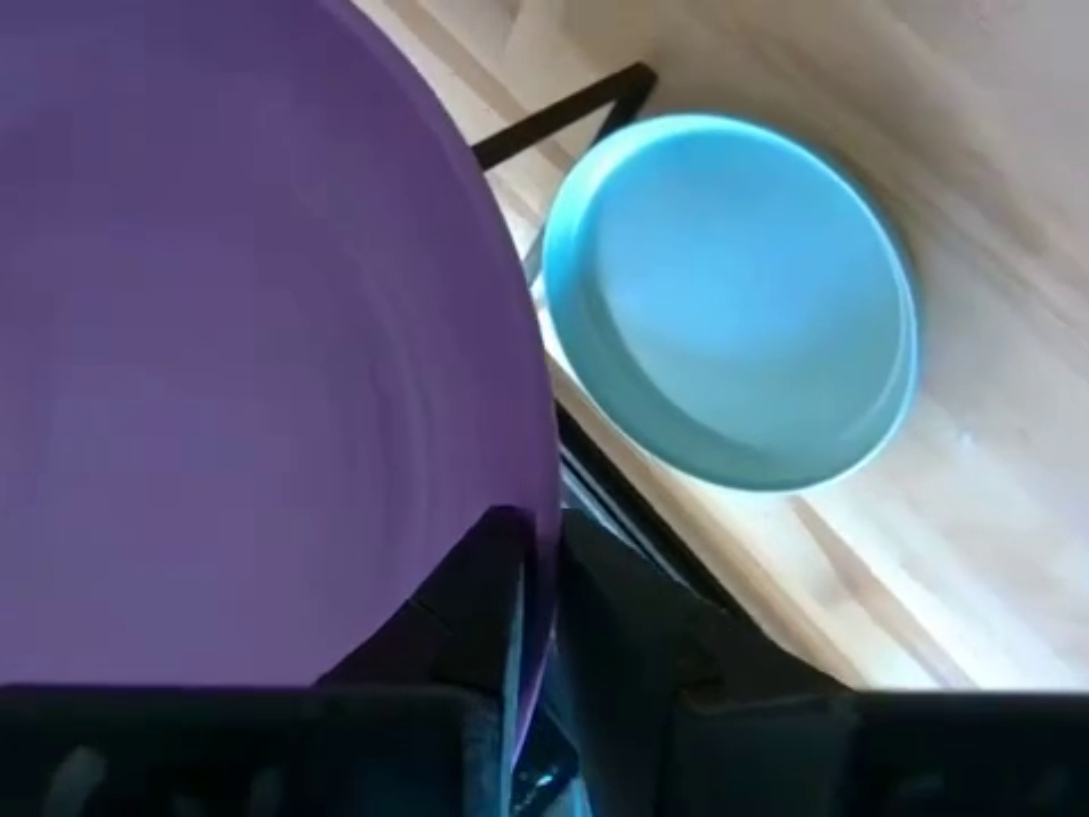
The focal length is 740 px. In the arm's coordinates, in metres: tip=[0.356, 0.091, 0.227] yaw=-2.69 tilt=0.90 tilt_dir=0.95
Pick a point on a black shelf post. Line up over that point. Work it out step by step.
Black shelf post: at (566, 114)
Going straight down, the gripper lands at: (1070, 132)
Gap right in the picture ≈ -0.142 m
Gap up in the picture ≈ -0.014 m, after correcting for the viewing angle (in raw pixels, the point is above the landing spot)
Picture right, in the arm's axes = (cos(yaw), sin(yaw)) = (cos(-2.69), sin(-2.69)) = (-0.900, -0.436)
Picture up, in the arm's axes = (-sin(yaw), cos(yaw)) = (0.436, -0.900)
Move = gap right · picture right + gap up · picture up = -0.142 · (-0.900, -0.436) + (-0.014) · (0.436, -0.900) = (0.122, 0.075) m
New position = tip + move = (0.356, 0.091) + (0.122, 0.075) = (0.478, 0.166) m
Length of the move = √(0.122² + 0.075²) = 0.143 m
Lined up before moving (within 0.02 m)? 0.143 ≥ 0.02, so no
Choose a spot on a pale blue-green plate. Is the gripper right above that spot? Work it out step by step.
Pale blue-green plate: at (731, 296)
Going straight down, the gripper lands at: (1070, 132)
Gap right in the picture ≈ -0.093 m
Gap up in the picture ≈ -0.102 m
Picture right, in the arm's axes = (cos(yaw), sin(yaw)) = (cos(-2.69), sin(-2.69)) = (-0.900, -0.436)
Picture up, in the arm's axes = (-sin(yaw), cos(yaw)) = (0.436, -0.900)
Move = gap right · picture right + gap up · picture up = -0.093 · (-0.900, -0.436) + (-0.102) · (0.436, -0.900) = (0.039, 0.132) m
New position = tip + move = (0.356, 0.091) + (0.039, 0.132) = (0.395, 0.223) m
Length of the move = √(0.039² + 0.132²) = 0.138 m
Lined up (within 0.02 m)? 0.138 ≥ 0.02, so no
